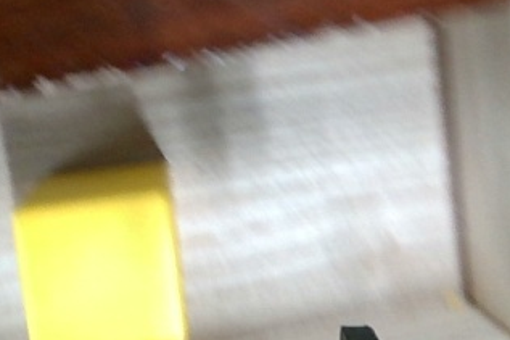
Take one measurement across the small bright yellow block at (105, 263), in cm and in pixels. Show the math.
Actual size ~ 5.1 cm
Endpoints: (18, 274), (179, 254)
Size in pixels = sqrt((179 - 18)**2 + (274 - 254)**2) = 162 px
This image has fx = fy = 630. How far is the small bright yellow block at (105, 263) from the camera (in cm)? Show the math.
Distance from the camera = focal length * actual size / size in pixels = 630 * 5.1 / 162 = 19.8 cm
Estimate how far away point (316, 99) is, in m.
0.240
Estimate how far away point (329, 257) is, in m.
0.248
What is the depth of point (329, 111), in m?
0.241
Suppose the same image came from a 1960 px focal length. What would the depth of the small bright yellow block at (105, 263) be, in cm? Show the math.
Distance from the camera = focal length * actual size / size in pixels = 1960 * 5.1 / 162 = 61.7 cm
